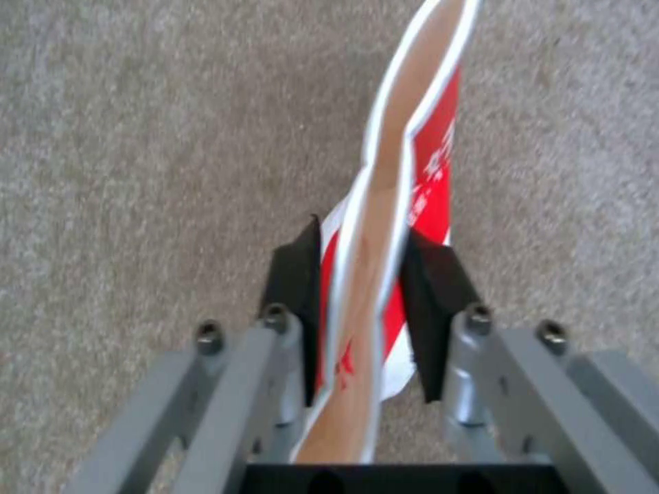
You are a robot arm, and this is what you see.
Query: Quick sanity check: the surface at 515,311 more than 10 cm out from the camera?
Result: yes
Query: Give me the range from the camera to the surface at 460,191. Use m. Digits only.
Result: 0.210
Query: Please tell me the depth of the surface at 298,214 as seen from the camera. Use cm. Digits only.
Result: 21.3
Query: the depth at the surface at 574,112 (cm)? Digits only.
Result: 21.6
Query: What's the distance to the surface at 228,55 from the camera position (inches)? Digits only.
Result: 8.8
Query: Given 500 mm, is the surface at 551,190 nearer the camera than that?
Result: yes
